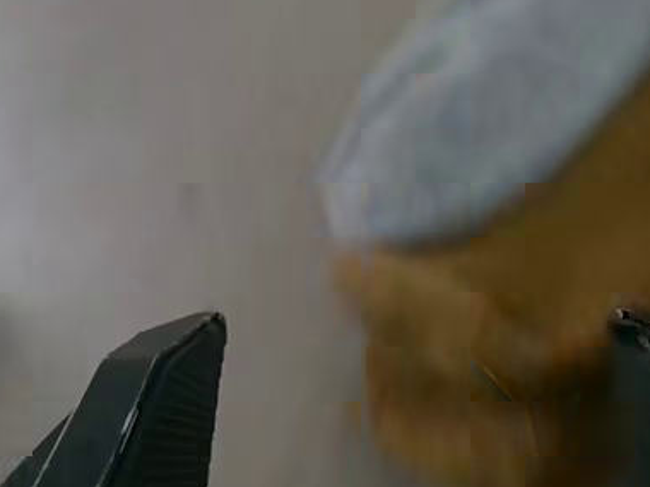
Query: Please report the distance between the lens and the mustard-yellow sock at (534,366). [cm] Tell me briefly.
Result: The depth is 11.0 centimeters.
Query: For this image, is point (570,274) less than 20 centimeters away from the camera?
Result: yes
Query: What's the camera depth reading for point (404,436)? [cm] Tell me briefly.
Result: About 13.0 centimeters from the camera.
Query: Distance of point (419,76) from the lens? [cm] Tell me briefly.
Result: It's 18.4 centimeters away.
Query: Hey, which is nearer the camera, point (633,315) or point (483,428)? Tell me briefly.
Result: Point (633,315), I think.
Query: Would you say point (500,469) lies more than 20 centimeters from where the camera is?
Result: no
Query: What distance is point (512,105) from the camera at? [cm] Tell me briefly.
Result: The depth is 15.7 centimeters.
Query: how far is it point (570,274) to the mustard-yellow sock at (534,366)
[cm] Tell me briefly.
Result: My estimate is 1.9 centimeters.
